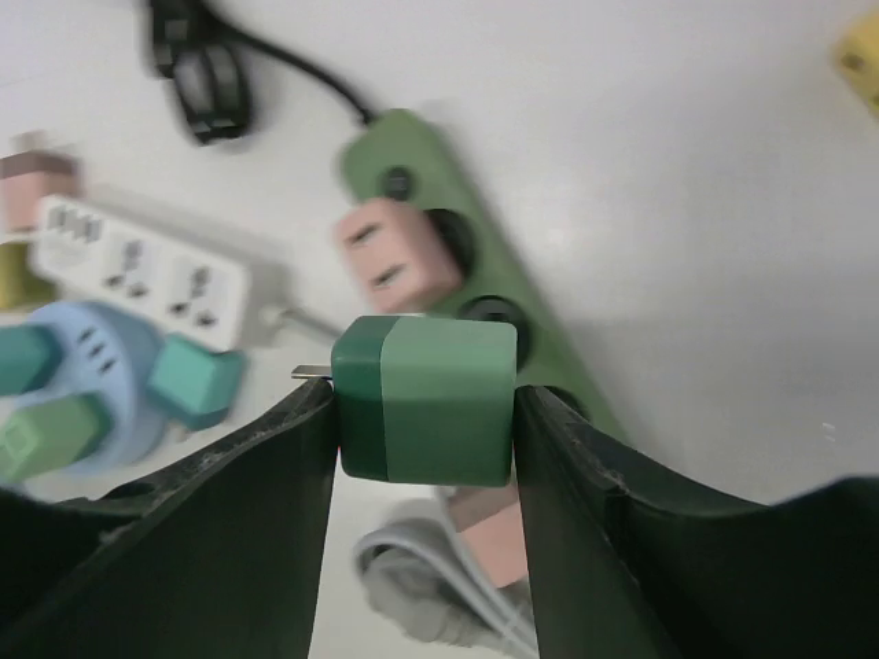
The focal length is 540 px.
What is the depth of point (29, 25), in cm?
35.1
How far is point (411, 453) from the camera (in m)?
0.133
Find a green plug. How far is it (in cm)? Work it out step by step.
Position in the image: (426, 385)
Edge pixels: (336, 396), (511, 404)
Apparent size = √((511 - 336)² + (404 - 396)²) = 175 px
True size ≈ 4.2 cm
Distance from the camera = focal length · true size / apparent size = 540 · 4.2 / 175 = 13.0 cm
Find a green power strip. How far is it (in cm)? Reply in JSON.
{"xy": [401, 151], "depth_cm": 24.0}
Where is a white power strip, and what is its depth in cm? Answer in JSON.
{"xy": [202, 288], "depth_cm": 28.2}
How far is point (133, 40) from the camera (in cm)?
32.3
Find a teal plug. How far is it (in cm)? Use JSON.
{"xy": [32, 356], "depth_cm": 30.3}
